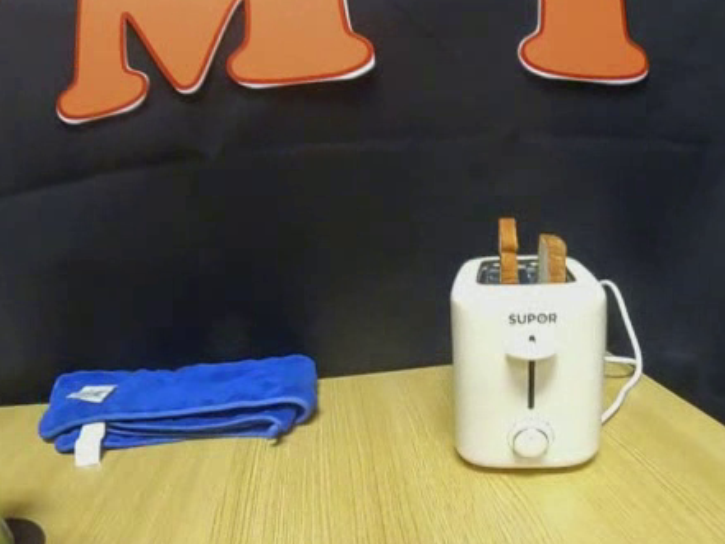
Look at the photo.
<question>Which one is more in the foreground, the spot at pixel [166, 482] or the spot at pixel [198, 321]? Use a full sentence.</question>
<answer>In this photo, of the spot at pixel [166, 482] and the spot at pixel [198, 321], the one closer to the camera is the spot at pixel [166, 482].</answer>
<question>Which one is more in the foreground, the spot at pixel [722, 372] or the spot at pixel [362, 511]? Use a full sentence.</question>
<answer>In this photo, of the spot at pixel [722, 372] and the spot at pixel [362, 511], the one closer to the camera is the spot at pixel [362, 511].</answer>
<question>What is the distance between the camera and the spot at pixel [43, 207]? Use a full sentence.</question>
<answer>In camera coordinates, the spot at pixel [43, 207] has a depth of 62.0 centimetres.</answer>
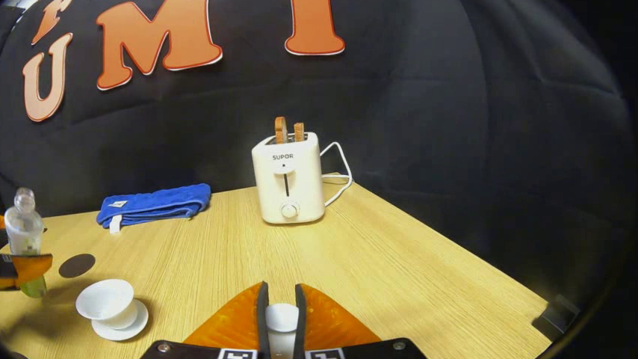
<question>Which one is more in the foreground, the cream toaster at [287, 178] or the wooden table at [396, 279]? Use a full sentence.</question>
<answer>In this photo, of the cream toaster at [287, 178] and the wooden table at [396, 279], the one closer to the camera is the wooden table.</answer>
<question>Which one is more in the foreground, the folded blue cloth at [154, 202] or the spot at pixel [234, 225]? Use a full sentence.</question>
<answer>In this photo, of the folded blue cloth at [154, 202] and the spot at pixel [234, 225], the one closer to the camera is the spot at pixel [234, 225].</answer>
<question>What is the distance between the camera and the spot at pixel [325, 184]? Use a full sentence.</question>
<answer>In camera coordinates, the spot at pixel [325, 184] has a depth of 70.6 centimetres.</answer>
